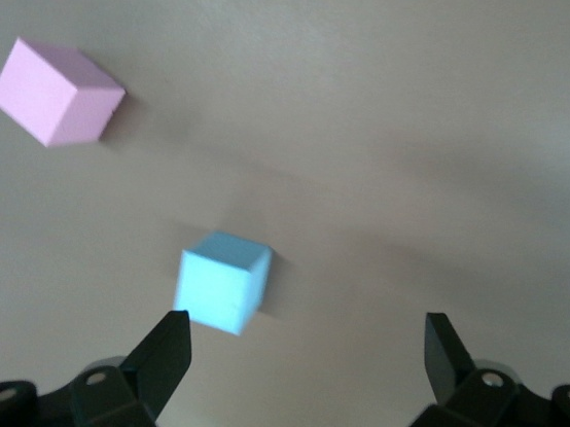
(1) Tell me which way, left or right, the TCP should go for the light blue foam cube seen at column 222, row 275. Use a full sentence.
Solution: For alignment with the light blue foam cube seen at column 222, row 275, the direction of travel is left.
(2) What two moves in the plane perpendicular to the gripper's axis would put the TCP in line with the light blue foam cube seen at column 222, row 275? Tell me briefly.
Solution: You'd move 8.2 centimeters to the left and 2.8 centimeters down.
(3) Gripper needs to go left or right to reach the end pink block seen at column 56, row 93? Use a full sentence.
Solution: The lateral correction needed for the end pink block seen at column 56, row 93 is to the left.
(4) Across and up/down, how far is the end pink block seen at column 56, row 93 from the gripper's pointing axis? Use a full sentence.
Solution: The gripper should go 21.5 centimeters to the left and 12.2 centimeters up.
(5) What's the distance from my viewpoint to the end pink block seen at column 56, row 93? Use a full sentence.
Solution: The end pink block seen at column 56, row 93 is at a depth of 32.1 centimeters.
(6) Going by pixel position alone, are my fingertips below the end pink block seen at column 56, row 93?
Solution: Yes.
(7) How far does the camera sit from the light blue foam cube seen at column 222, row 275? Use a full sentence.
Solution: The estimated depth of the light blue foam cube seen at column 222, row 275 from the camera is 33.2 centimeters.
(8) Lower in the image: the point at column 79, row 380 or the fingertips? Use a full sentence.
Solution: In the image, the point at column 79, row 380 appears lower than the fingertips.
